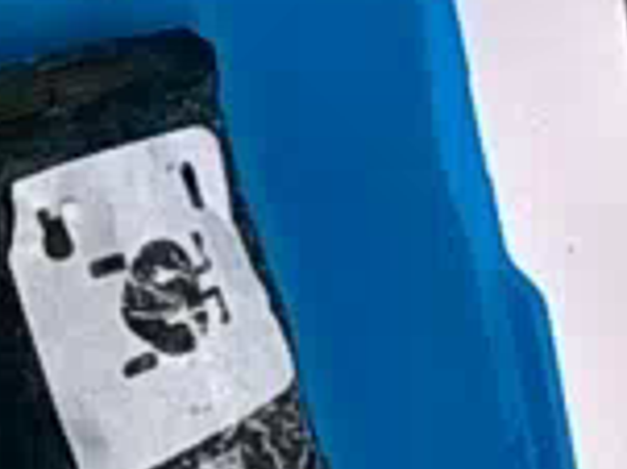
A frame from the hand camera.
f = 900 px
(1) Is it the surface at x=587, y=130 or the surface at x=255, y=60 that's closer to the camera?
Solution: The surface at x=255, y=60.
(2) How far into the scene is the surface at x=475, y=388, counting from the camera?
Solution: Roughly 9.2 in.
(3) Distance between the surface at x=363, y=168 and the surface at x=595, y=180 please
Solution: Roughly 6.6 in.
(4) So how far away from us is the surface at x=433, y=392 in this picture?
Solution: Roughly 9.6 in.
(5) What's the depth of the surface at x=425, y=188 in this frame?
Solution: Roughly 8.8 in.
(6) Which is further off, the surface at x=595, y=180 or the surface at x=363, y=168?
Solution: The surface at x=595, y=180.
